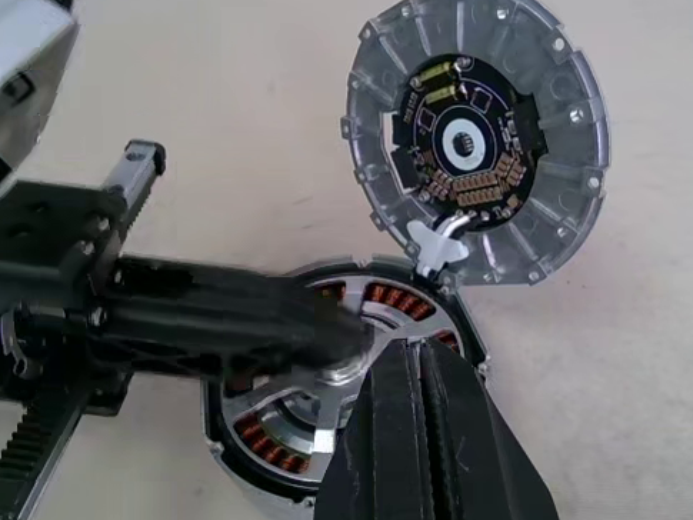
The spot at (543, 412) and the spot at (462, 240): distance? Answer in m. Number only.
0.06

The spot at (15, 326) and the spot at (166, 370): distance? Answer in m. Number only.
0.04

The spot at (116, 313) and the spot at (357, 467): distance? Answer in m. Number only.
0.08

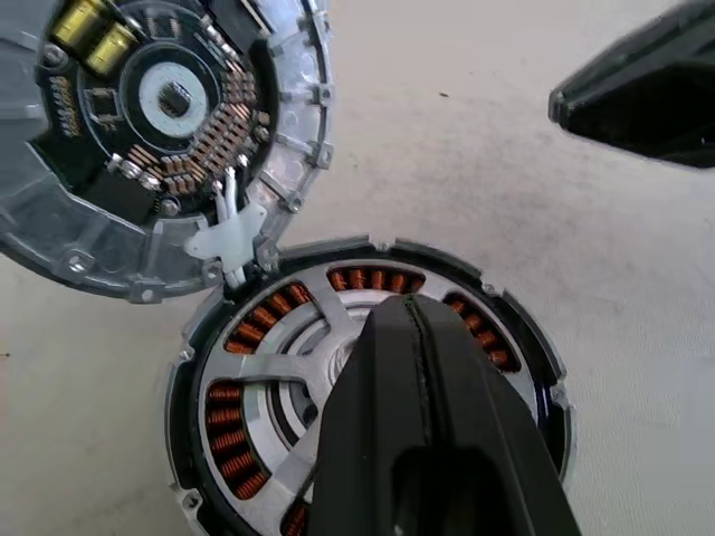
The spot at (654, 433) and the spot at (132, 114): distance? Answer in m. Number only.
0.18

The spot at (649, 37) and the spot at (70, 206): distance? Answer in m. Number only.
0.13

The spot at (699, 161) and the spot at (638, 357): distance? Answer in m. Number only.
0.08

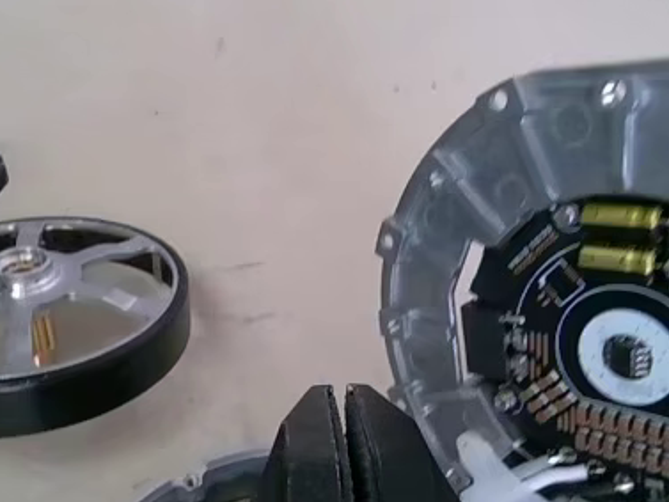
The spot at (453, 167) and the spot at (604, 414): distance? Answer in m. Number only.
0.05

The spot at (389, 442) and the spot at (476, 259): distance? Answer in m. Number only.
0.05

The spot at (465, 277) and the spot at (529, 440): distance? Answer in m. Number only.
0.03

